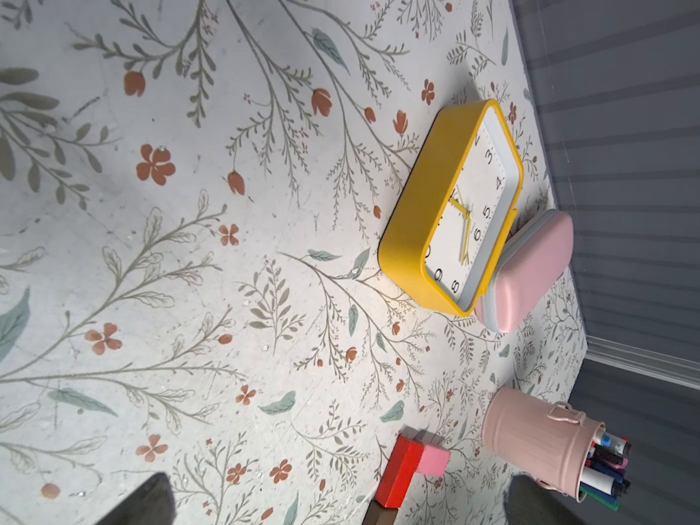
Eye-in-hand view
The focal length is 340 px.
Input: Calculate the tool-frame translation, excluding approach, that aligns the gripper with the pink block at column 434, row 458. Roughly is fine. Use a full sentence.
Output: The sideways and vertical offset from the gripper's axis to the pink block at column 434, row 458 is 4 inches right and 8 inches down.
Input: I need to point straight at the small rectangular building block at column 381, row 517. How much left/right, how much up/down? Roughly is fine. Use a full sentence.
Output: Centering the claw on the small rectangular building block at column 381, row 517 means moving it 1 inch right and 9 inches down.
